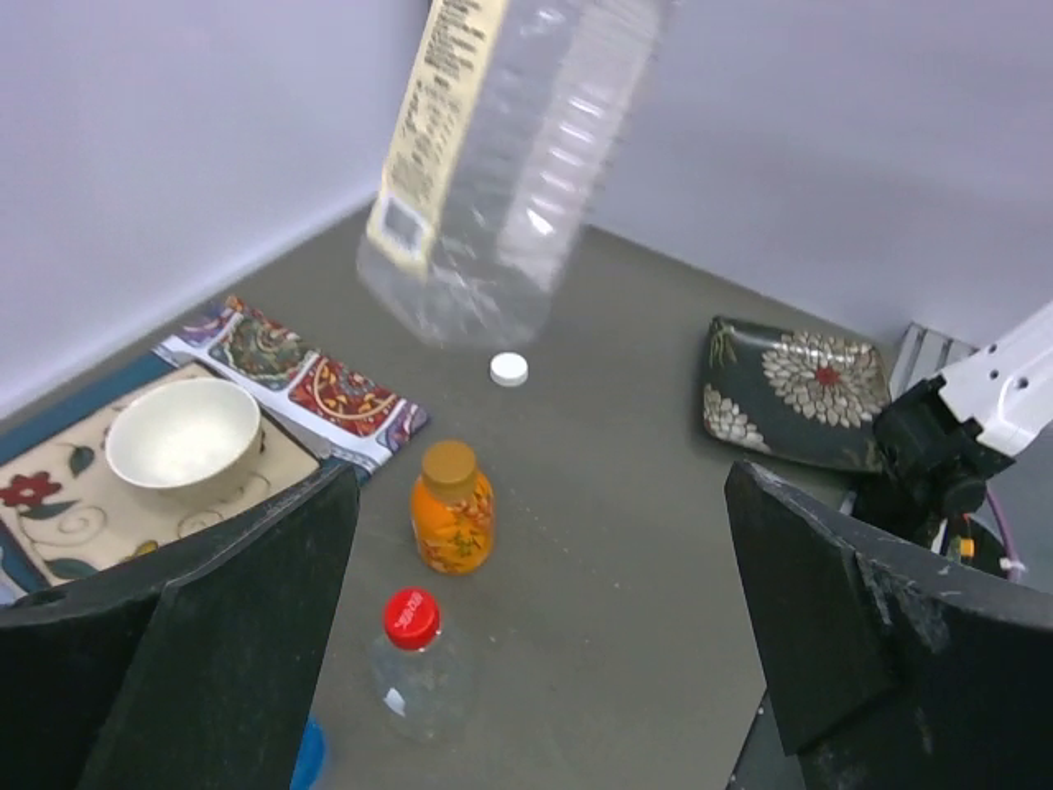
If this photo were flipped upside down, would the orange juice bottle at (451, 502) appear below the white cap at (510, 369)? no
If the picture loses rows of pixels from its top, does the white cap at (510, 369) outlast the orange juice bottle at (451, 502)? no
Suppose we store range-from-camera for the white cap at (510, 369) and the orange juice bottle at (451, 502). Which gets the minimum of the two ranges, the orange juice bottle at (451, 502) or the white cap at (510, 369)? the orange juice bottle
